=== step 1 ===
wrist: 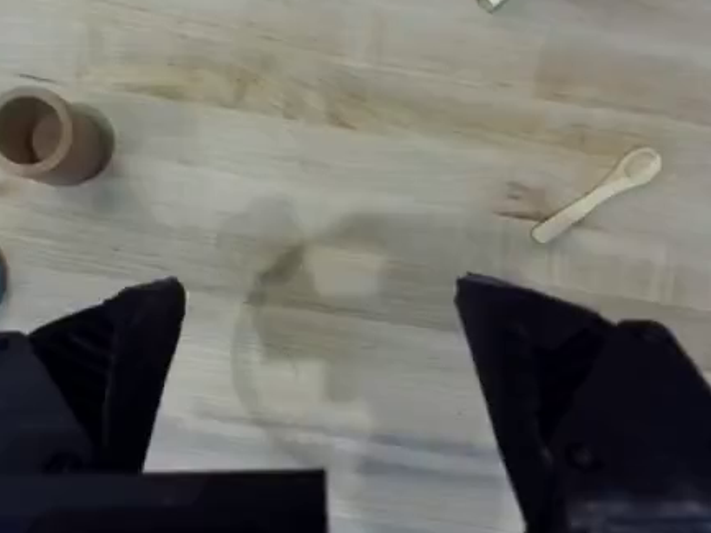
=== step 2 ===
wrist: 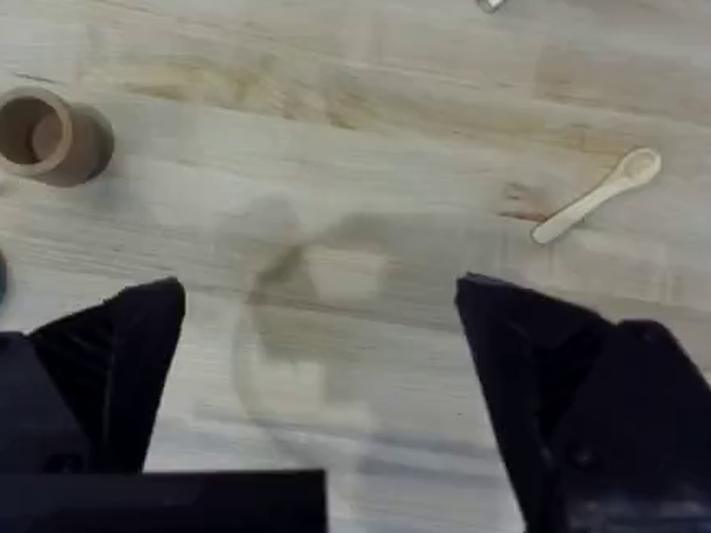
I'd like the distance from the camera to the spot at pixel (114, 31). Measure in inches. 16.7 inches
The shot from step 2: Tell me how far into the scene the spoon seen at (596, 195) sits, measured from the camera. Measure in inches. 17.9 inches
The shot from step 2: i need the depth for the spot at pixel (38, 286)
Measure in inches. 16.6 inches
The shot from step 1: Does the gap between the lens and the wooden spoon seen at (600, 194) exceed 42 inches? no
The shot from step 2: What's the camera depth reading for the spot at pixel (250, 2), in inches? 17.0 inches
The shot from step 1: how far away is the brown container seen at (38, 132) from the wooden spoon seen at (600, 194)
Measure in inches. 16.0 inches
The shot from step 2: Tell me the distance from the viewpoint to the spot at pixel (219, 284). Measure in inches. 17.1 inches
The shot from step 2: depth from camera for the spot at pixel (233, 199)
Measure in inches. 17.1 inches
